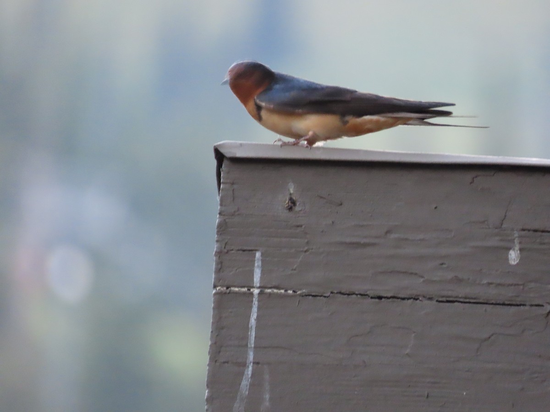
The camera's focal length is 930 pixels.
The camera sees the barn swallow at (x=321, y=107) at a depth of 54.1 cm.
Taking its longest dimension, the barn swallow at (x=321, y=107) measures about 15.0 cm.
